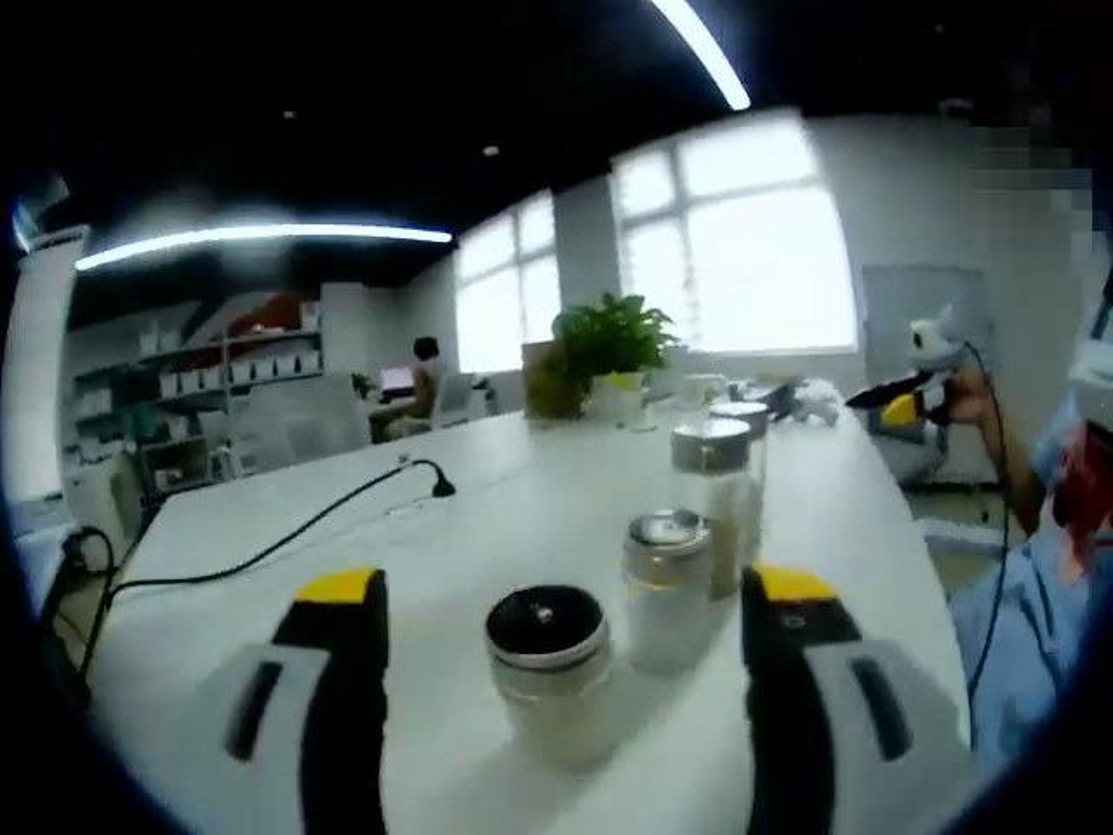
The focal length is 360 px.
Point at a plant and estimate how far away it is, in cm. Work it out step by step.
Location: (613, 338)
Edges: (553, 355), (670, 318)
Apparent size = sqrt((670 - 553)^2 + (355 - 318)^2) = 123 px
Physical size ≈ 37.0 cm
Depth = focal length * physical size / apparent size = 360 * 37.0 / 123 = 108.3 cm
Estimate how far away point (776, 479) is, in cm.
42.8
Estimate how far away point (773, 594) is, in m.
0.082
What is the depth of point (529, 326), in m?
3.643
